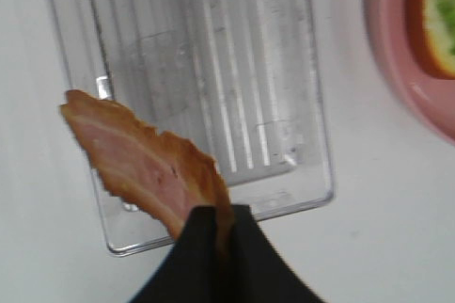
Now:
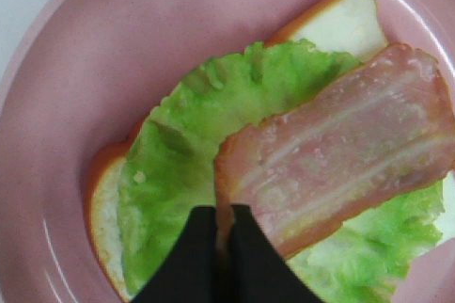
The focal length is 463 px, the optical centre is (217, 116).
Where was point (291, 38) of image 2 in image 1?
out of view
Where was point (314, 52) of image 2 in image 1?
out of view
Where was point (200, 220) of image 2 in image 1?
on the gripper
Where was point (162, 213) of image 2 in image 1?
out of view
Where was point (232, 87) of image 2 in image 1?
out of view
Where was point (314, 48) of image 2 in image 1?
out of view
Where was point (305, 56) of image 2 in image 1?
out of view
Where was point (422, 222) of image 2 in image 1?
out of view
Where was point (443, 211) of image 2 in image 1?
out of view
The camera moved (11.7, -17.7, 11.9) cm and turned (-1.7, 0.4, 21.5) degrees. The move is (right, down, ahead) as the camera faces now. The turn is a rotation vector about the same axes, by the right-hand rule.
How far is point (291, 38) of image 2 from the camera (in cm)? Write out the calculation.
In image 1: out of view, so can't triangulate
Depth by eye ≈ 16.5 cm
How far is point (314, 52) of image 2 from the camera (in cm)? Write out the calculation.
In image 1: out of view, so can't triangulate
Depth by eye ≈ 16.2 cm
